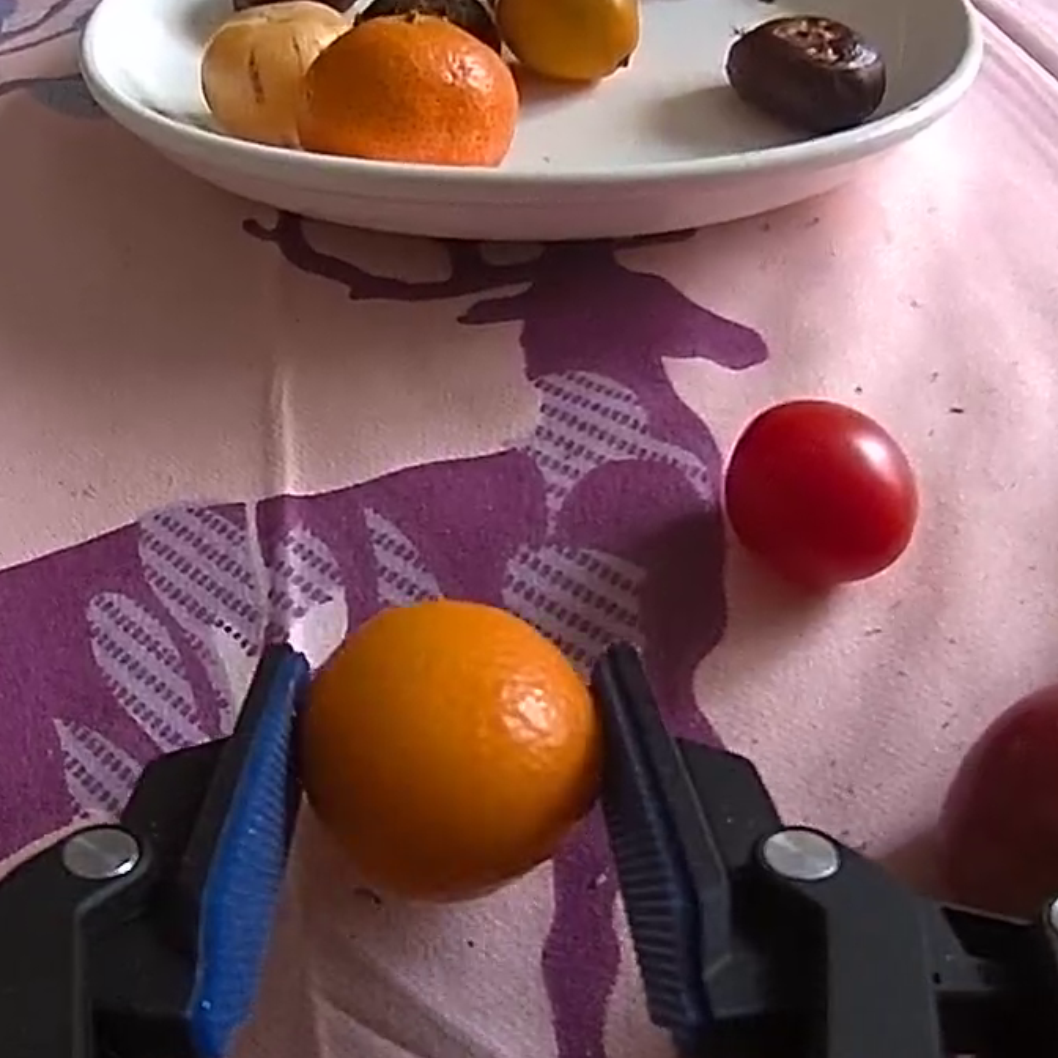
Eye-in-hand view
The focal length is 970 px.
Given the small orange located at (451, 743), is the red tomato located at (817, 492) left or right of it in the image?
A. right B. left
A
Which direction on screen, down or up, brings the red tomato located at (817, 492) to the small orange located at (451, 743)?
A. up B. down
B
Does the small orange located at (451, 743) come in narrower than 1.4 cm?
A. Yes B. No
B
